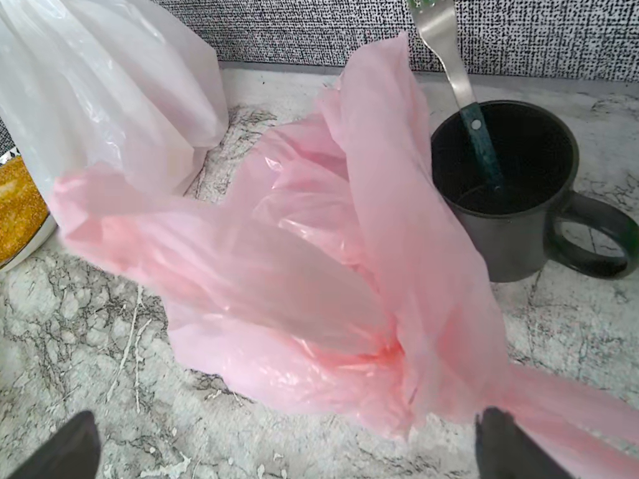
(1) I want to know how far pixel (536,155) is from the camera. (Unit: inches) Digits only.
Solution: 10.9
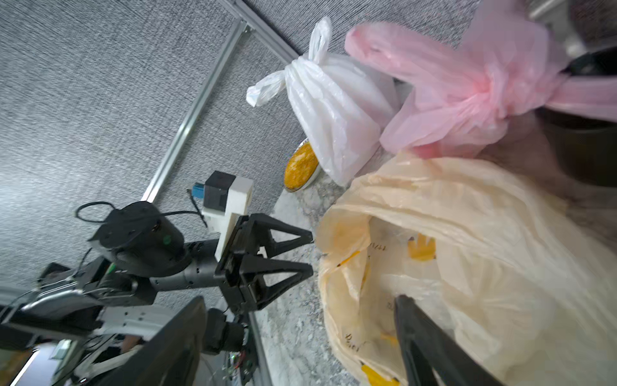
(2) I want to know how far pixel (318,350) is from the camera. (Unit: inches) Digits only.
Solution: 16.2
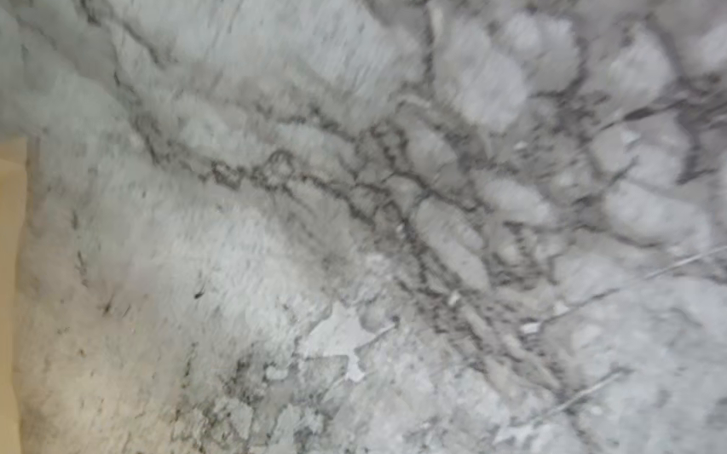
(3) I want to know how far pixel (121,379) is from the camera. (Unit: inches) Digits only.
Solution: 6.3
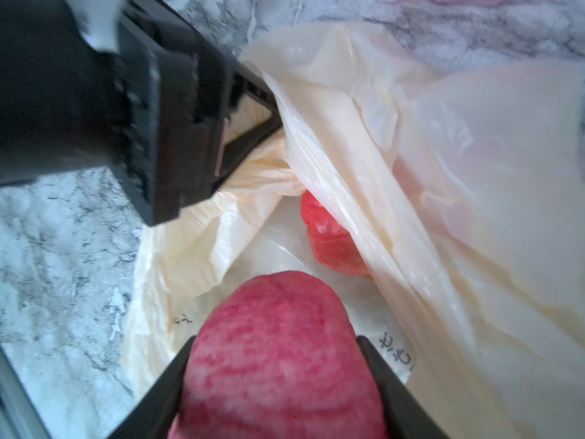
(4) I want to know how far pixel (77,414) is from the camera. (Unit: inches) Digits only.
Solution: 8.9
